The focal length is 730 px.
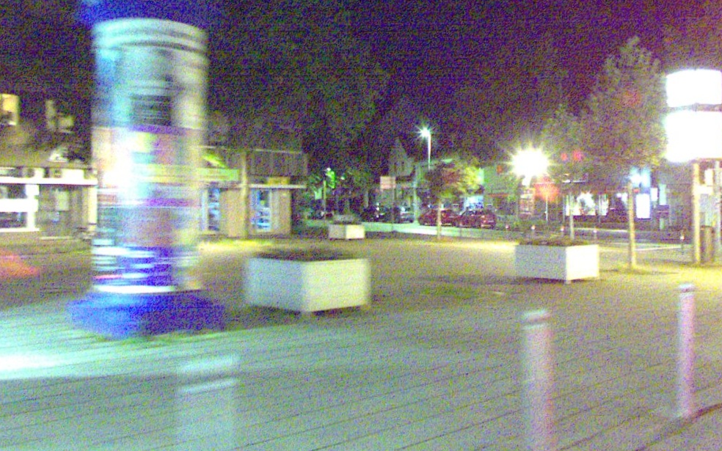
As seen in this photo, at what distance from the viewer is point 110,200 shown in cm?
785

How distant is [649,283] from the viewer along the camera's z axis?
14.3m

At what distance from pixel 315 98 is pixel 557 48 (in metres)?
28.5

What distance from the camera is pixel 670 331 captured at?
8.71 metres

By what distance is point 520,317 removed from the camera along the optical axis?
382 inches

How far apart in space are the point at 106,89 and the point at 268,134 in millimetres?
26783

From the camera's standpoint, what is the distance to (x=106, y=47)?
7868 mm

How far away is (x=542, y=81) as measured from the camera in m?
51.3

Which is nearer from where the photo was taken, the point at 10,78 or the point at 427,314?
the point at 427,314

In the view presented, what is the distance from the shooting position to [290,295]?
970 centimetres

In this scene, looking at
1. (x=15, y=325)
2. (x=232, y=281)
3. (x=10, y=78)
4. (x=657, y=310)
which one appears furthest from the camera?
(x=10, y=78)

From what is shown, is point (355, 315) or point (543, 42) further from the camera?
point (543, 42)

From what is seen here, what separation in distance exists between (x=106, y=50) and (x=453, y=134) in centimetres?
6705

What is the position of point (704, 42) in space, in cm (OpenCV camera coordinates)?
(1879, -980, 4200)

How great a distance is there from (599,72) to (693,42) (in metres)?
25.9

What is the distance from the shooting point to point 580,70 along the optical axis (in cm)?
6204

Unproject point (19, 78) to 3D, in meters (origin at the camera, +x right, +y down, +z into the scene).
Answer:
(-11.90, -4.92, 24.20)

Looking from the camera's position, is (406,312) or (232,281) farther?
(232,281)

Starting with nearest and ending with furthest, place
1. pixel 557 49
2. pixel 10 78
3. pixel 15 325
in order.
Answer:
pixel 15 325 → pixel 10 78 → pixel 557 49

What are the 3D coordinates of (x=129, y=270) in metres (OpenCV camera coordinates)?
(-2.54, 0.48, 7.80)

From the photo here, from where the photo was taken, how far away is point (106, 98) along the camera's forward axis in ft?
25.9

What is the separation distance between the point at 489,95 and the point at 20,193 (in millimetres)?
33773

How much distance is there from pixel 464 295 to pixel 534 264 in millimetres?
3742
